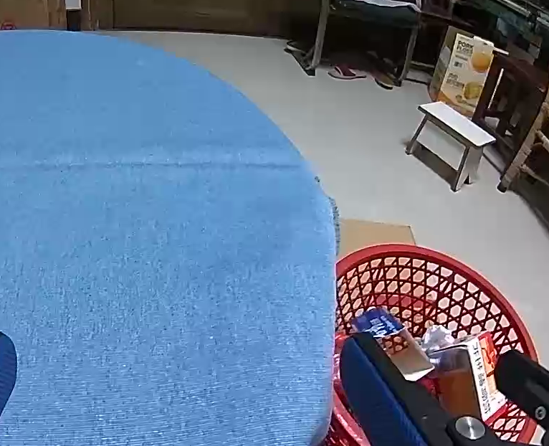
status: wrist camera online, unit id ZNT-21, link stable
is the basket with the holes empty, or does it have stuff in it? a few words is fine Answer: it has stuff in it
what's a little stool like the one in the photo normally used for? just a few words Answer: sitting on
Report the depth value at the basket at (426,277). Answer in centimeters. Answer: 44.9 centimetres.
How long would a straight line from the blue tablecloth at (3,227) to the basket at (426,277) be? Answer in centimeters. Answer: 40.1 centimetres.
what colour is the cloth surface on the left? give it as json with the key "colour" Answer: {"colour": "blue"}
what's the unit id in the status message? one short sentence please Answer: the unit id is ZNT-21.
